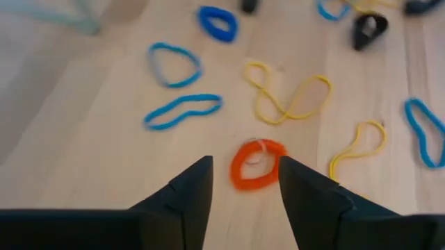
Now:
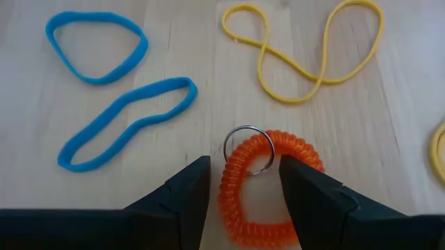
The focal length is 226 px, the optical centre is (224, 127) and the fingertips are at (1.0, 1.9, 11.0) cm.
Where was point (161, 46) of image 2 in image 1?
[208, 75]
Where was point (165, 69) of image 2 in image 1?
[208, 88]
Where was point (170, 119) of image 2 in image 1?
[204, 114]
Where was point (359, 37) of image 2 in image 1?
[315, 98]
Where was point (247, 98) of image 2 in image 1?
[247, 114]
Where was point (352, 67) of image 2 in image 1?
[305, 112]
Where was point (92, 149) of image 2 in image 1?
[161, 119]
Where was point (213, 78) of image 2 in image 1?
[231, 99]
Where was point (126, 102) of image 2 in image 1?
[184, 100]
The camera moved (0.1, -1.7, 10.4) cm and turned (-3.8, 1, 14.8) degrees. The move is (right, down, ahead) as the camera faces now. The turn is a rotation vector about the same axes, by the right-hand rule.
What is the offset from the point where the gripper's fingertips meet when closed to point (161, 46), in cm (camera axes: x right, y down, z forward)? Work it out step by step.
In image 1: (208, 75)
Lens distortion: small
With the camera's turn undone = (208, 75) rotated by (3.8, -1, -14.8) degrees = (189, 65)
Shift in x = 189 - 161 = 28 px
Pixels from centre = 189 - 224 = -35 px
Depth = (focal length * move right - pixels from centre * move ahead) / shift = (226 * 0.1 - (-35) * 10.4) / 28 = (22.6 - (-364)) / 28 = 386.6 / 28 = 13.8 cm
Right of the camera = (x - centre x) * depth / focal length = (161 - 224) * 13.8 / 226 = -3.8 cm
Down from the camera = (y - centre y) * depth / focal length = (46 - 127) * 13.8 / 226 = -4.9 cm
Offset = (right, down, depth) - fingertips = (-3.8, -4.9, 13.8) - (1.0, 1.9, 11.0) = (-4.8, -6.8, 2.8) cm
Between the fingers? no
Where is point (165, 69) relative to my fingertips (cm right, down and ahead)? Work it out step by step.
In image 1: (208, 88)
Lens distortion: small
With the camera's turn undone = (208, 88) rotated by (3.8, -1, -14.8) degrees = (192, 78)
Shift in x = 192 - 165 = 27 px
Pixels from centre = 192 - 224 = -32 px
Depth = (focal length * move right - pixels from centre * move ahead) / shift = (226 * 0.1 - (-32) * 10.4) / 27 = (22.6 - (-332.8)) / 27 = 355.4 / 27 = 13.2 cm
Right of the camera = (x - centre x) * depth / focal length = (165 - 224) * 13.2 / 226 = -3.4 cm
Down from the camera = (y - centre y) * depth / focal length = (69 - 127) * 13.2 / 226 = -3.4 cm
Offset = (right, down, depth) - fingertips = (-3.4, -3.4, 13.2) - (1.0, 1.9, 11.0) = (-4.4, -5.3, 2.2) cm
Between the fingers? no
